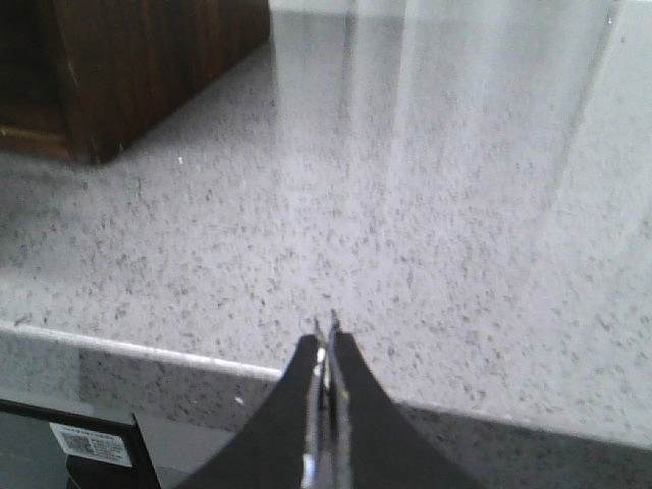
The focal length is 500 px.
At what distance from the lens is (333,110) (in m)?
0.34

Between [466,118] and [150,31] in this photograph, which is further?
[466,118]

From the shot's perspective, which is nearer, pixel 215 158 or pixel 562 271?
pixel 562 271

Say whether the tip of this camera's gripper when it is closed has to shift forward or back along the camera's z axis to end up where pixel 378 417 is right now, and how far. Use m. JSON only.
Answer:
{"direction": "back", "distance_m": 0.038}

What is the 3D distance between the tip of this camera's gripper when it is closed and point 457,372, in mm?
68

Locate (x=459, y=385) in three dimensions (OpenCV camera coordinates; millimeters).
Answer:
(42, 50, 164)

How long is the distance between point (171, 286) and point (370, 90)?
9.22 inches

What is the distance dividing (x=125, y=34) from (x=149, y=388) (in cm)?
19.1

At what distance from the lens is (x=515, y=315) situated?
0.624ft

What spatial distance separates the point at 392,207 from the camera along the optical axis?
247 mm

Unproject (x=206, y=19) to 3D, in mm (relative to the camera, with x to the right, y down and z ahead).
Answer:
(-86, -148, 348)

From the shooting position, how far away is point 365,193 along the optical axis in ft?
0.85

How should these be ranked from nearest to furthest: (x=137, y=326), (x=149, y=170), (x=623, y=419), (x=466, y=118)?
(x=623, y=419)
(x=137, y=326)
(x=149, y=170)
(x=466, y=118)

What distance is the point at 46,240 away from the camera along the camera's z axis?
221 mm

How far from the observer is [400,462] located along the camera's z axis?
0.220 ft

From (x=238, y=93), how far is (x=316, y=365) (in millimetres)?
302

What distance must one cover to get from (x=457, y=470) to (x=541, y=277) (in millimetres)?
159

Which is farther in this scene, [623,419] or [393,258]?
[393,258]

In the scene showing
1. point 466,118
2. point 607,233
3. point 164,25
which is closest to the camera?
point 607,233

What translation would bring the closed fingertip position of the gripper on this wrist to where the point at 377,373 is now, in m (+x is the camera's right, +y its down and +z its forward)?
(0.015, 0.015, 0.050)

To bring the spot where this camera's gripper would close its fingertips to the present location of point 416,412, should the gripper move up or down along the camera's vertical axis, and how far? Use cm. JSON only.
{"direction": "down", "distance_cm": 2.5}

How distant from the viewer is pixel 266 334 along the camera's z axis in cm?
17.9

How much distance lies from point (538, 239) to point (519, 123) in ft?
0.43

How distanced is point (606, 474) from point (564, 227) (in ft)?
0.38

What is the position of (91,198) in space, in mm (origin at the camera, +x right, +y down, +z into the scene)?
(-119, -18, 250)

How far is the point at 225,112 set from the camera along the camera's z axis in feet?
1.10

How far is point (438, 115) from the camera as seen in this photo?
338 millimetres
